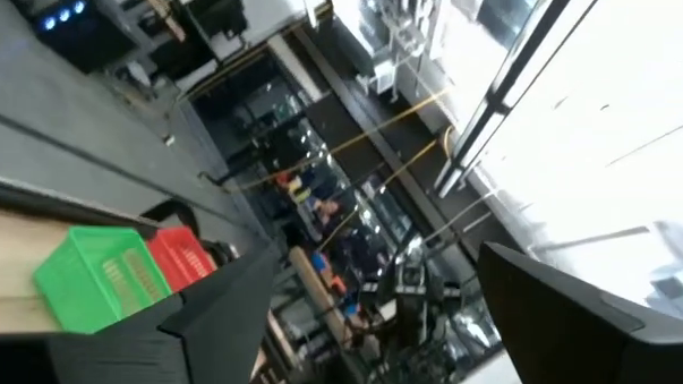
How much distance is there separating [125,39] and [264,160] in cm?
197.2

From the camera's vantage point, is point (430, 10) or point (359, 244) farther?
point (359, 244)

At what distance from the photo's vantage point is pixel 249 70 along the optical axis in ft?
17.48

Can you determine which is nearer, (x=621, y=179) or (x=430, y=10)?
(x=621, y=179)

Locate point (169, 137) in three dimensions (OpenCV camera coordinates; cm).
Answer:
(-199.2, -62.8, 424.1)

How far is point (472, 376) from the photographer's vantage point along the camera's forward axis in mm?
4070

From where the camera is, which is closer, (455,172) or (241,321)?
(241,321)

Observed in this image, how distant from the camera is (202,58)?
14.651 feet

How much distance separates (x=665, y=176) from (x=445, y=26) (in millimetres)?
2319

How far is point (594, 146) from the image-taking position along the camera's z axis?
280.5cm

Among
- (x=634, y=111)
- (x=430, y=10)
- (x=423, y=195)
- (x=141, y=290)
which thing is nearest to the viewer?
(x=141, y=290)

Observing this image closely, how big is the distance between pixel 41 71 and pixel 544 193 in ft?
14.42

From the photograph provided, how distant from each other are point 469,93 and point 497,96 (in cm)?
147.9

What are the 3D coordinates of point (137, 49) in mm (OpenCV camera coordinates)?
(-1783, -1248, 3203)

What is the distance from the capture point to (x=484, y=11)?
3.02 meters

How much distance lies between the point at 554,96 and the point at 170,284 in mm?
3163

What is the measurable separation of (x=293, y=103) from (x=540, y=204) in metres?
3.41

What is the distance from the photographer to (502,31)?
2948mm

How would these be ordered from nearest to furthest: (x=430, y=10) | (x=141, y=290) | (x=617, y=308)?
1. (x=617, y=308)
2. (x=141, y=290)
3. (x=430, y=10)

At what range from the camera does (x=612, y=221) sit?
120.51 inches

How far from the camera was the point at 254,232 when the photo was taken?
5070 mm

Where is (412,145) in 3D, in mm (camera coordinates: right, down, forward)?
(1022, -664, 5270)

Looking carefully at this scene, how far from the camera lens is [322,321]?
2025 mm
